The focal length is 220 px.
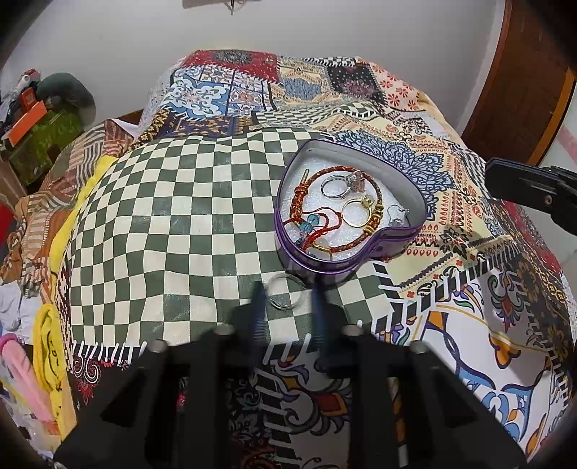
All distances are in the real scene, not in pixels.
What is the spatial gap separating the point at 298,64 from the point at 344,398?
67.4cm

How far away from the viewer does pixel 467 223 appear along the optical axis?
5.15 inches

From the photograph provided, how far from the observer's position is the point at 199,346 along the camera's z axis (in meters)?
0.069

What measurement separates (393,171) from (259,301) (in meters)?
0.124

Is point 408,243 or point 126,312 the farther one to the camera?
point 408,243

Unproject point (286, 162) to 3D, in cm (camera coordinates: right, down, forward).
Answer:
(-0.1, -6.0, 18.2)

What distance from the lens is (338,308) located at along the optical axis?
98mm

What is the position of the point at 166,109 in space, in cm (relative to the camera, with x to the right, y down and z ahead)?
(-17.5, -17.7, 24.7)

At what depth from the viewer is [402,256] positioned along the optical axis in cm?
14.0

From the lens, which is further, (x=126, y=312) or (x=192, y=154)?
(x=192, y=154)

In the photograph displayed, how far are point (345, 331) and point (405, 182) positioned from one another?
112mm

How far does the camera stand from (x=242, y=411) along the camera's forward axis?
0.077m

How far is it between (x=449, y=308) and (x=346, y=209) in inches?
3.48

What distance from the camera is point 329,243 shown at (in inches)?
4.72

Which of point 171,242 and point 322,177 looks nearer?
point 171,242

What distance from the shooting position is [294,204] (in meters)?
0.133

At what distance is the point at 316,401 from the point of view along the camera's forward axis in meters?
0.086

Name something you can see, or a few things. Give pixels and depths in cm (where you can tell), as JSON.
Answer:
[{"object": "silver stone ring", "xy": [337, 186]}, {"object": "red-gold braided bracelet", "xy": [374, 187]}, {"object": "purple heart-shaped tin", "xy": [393, 240], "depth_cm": 12.0}, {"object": "gold ring", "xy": [355, 213]}, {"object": "silver earring", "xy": [396, 214], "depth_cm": 13.2}, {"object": "wooden door", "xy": [519, 79]}]
